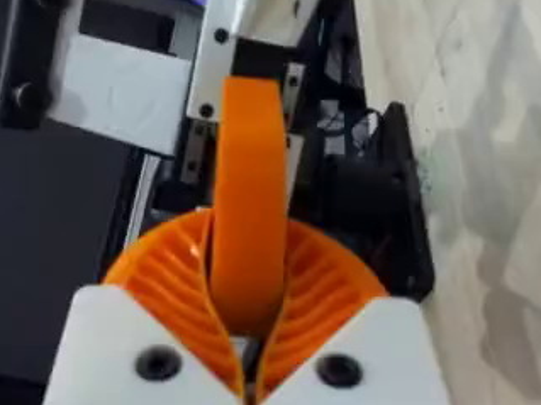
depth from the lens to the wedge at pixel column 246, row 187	14.2 cm
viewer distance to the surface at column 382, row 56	61.3 cm
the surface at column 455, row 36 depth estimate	47.7 cm
